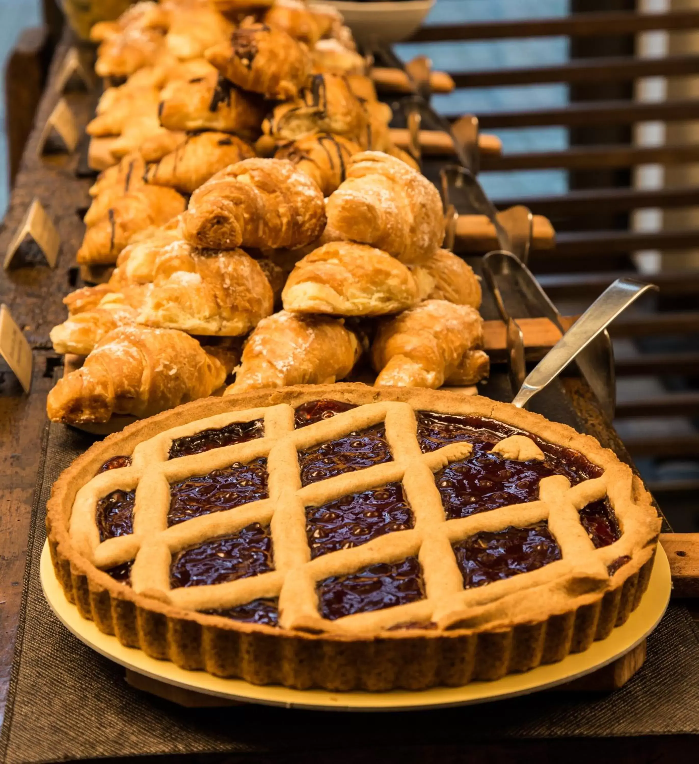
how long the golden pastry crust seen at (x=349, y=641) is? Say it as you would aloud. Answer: Twenty-eight centimetres
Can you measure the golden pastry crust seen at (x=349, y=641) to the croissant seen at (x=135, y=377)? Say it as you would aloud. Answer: Twenty-eight centimetres
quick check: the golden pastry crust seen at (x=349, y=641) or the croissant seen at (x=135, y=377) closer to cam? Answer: The golden pastry crust
